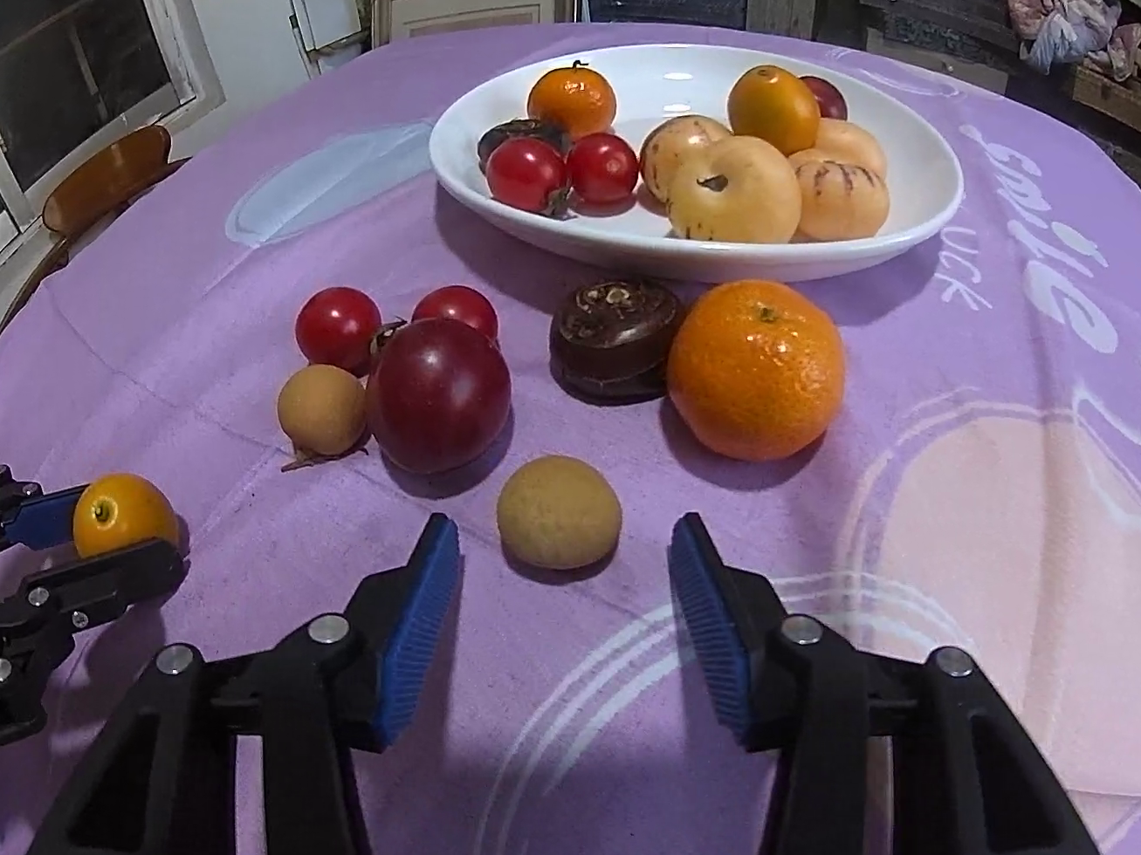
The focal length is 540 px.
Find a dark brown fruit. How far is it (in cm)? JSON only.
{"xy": [612, 334], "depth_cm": 14.8}
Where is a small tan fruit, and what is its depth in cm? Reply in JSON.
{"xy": [559, 511], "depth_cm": 11.5}
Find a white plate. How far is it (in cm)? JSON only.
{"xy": [660, 82], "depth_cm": 29.9}
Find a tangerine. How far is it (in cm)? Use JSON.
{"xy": [757, 365], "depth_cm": 11.6}
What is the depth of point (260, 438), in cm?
16.5
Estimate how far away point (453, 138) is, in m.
0.23
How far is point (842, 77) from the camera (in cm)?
25.2
